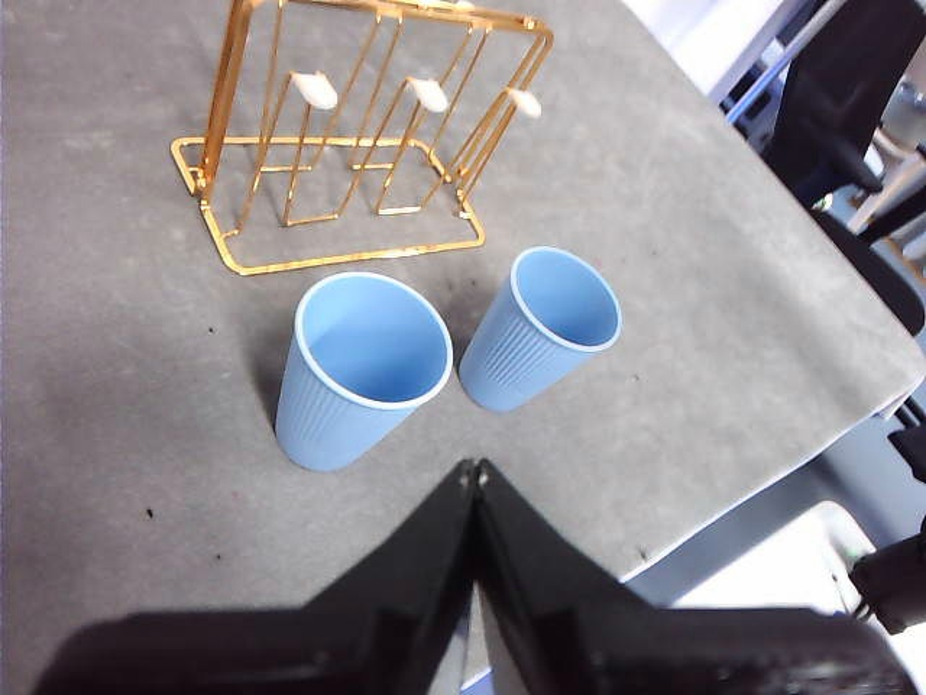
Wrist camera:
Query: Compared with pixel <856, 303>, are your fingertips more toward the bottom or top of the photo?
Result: bottom
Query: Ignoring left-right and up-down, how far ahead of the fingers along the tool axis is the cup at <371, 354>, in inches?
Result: 10.1 in
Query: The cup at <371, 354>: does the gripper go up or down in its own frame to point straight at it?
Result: down
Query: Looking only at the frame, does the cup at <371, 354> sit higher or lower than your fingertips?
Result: higher
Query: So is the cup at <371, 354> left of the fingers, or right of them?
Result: left
